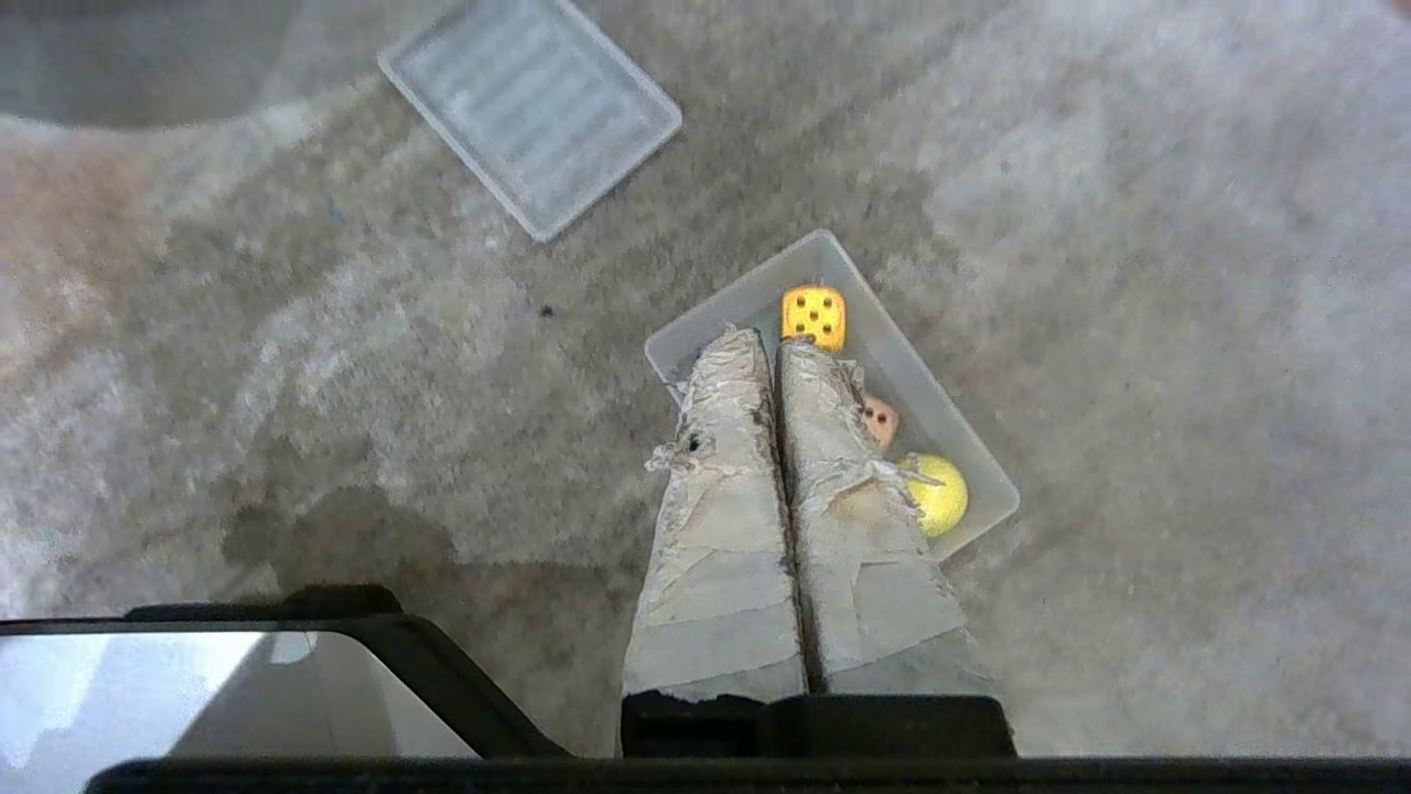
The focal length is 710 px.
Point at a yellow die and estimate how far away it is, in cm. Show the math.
Location: (816, 312)
Edge pixels: (783, 319), (844, 319)
Apparent span = 844 − 783 = 61 px
Physical span ≈ 5.1 cm
Depth = focal length × physical span ÷ apparent span = 710 × 5.1 ÷ 61 = 59.4 cm
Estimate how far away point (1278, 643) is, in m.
0.584
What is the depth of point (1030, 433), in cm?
61.6
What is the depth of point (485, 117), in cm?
70.3
